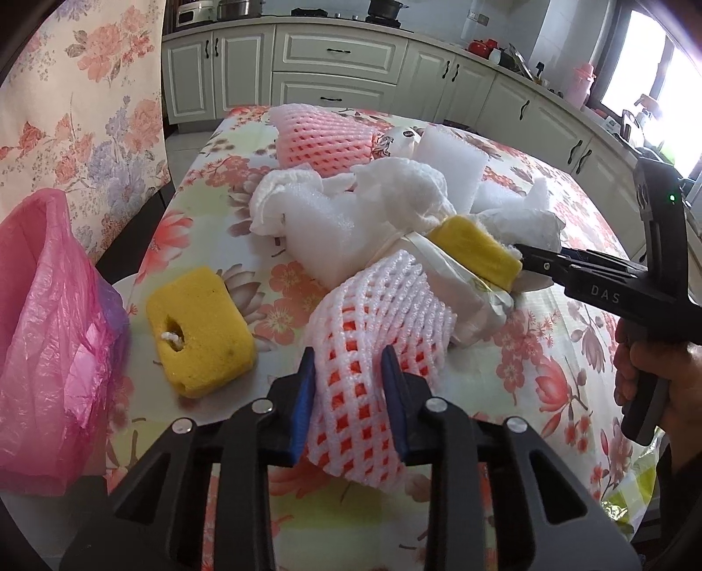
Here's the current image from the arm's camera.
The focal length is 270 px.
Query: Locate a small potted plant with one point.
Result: I can't tell, because I don't see any small potted plant.
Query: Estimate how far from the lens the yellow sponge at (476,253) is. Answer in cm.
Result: 15.3 centimetres
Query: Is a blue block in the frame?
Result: no
